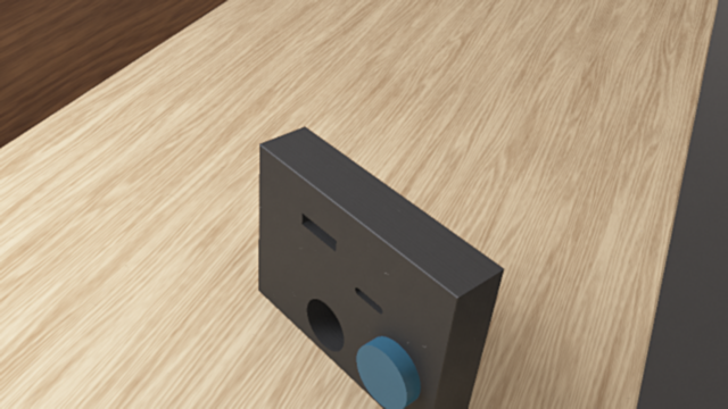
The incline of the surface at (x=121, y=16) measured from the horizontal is 90 degrees.
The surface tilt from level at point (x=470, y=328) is 90 degrees.
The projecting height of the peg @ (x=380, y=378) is 1 cm.
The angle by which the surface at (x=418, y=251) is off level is 0 degrees.
